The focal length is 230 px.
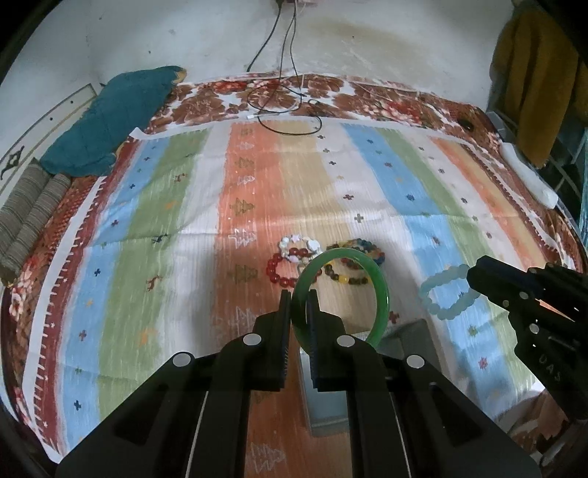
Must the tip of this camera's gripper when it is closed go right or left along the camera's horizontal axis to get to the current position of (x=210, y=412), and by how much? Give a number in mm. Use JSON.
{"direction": "left", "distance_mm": 22}

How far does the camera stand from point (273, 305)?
27.0 cm

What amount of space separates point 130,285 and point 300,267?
258 millimetres

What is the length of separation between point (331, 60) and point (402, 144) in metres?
0.522

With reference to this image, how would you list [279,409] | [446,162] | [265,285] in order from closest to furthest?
[279,409] → [265,285] → [446,162]

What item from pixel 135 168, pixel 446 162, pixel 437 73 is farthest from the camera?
pixel 437 73

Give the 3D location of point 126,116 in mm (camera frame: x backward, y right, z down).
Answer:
(-479, -550, -405)

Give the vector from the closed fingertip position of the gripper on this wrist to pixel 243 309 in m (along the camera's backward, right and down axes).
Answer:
(-0.131, -0.066, 0.046)

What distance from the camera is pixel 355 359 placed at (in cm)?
6.6

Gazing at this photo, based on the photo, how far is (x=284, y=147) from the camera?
1.613ft

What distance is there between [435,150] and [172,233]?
748 millimetres

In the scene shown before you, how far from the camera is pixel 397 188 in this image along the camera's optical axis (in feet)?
1.421

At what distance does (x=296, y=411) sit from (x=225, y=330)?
12.4 cm

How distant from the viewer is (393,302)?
28.5cm

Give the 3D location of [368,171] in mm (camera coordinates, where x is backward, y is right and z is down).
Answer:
(-460, 153, -155)

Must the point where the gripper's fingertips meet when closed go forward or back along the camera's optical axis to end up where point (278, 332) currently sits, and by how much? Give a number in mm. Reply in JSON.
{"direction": "back", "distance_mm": 46}

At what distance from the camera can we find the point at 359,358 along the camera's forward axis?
0.221ft

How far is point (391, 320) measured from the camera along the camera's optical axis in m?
0.269

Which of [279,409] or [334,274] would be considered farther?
[334,274]

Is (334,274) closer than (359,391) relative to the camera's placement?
No

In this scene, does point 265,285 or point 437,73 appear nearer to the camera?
point 265,285

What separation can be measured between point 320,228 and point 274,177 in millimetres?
146

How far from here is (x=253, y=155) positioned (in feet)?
1.522

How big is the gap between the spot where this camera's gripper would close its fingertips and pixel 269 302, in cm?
15.1

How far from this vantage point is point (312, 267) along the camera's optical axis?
0.406ft

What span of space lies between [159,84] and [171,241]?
74.9 cm

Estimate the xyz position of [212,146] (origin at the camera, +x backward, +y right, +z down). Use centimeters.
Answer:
(-48.3, -20.7, -23.0)
